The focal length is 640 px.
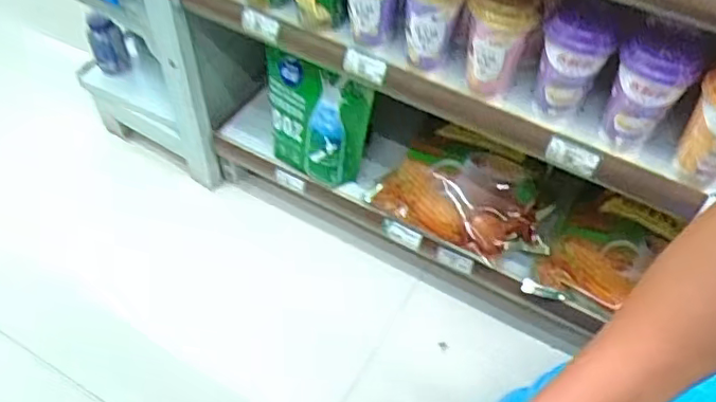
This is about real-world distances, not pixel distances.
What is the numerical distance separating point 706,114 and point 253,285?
82.6cm

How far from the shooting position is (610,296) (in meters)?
0.991

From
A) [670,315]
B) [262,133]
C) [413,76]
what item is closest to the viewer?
[670,315]

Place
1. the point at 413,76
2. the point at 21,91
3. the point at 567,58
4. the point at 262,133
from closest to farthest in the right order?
the point at 567,58
the point at 413,76
the point at 262,133
the point at 21,91

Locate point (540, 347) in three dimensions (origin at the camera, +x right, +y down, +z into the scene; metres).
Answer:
(0.330, 0.265, 1.149)

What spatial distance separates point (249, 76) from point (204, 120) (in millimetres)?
115

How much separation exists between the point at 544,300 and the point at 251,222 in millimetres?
548

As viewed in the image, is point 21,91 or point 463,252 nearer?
point 463,252

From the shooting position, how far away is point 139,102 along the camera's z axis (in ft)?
3.765

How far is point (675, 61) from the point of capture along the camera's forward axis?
652 mm

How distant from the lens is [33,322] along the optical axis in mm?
1095

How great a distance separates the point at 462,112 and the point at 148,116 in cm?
62.4

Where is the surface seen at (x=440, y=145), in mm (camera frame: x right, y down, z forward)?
(137, -93, 1058)

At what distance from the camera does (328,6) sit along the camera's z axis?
0.803m

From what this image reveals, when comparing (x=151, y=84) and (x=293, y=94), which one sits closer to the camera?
(x=293, y=94)

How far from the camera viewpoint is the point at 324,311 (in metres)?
1.238

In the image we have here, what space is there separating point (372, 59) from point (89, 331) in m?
0.683

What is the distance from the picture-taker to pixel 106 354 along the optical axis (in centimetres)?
104.8

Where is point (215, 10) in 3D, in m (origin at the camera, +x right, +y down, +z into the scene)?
(-0.196, -0.263, 0.874)

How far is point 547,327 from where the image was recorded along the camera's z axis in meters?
1.126

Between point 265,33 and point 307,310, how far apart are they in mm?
581

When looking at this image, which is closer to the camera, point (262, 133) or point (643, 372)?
point (643, 372)

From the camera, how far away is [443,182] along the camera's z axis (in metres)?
1.019
